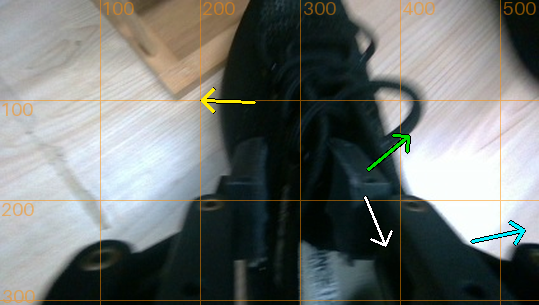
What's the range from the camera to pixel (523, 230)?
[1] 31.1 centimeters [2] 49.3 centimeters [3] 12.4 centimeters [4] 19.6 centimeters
[4]
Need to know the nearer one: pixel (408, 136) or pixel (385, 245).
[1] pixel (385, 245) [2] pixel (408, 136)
[1]
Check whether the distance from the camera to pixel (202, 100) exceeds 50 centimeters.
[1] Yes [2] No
[2]
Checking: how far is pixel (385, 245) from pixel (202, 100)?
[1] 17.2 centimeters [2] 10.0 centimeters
[1]
